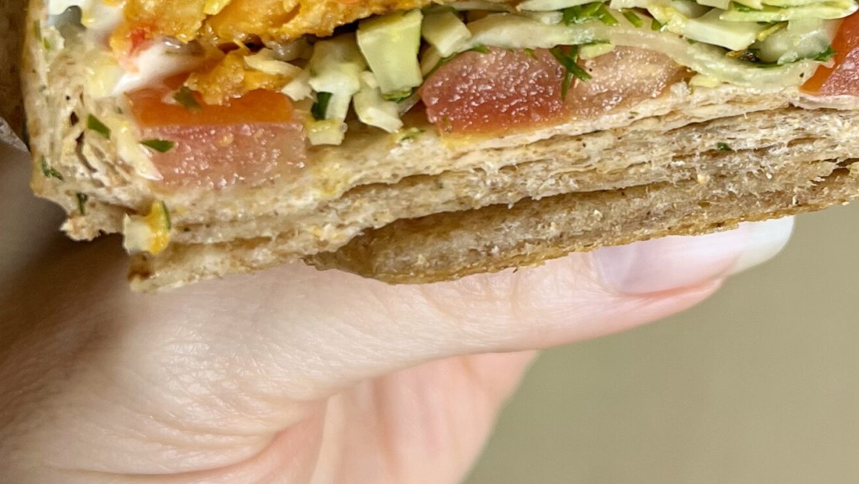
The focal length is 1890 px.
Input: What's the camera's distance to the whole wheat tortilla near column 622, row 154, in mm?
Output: That's 178 millimetres.
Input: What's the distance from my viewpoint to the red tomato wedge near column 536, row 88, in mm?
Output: About 173 millimetres.
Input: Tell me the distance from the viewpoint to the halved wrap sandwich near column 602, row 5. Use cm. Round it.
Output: About 18 centimetres.
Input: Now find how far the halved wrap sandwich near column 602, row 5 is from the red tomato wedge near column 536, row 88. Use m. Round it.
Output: My estimate is 0.01 metres.
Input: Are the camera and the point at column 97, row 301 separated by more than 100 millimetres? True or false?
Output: true
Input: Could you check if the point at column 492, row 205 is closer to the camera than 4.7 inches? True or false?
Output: false
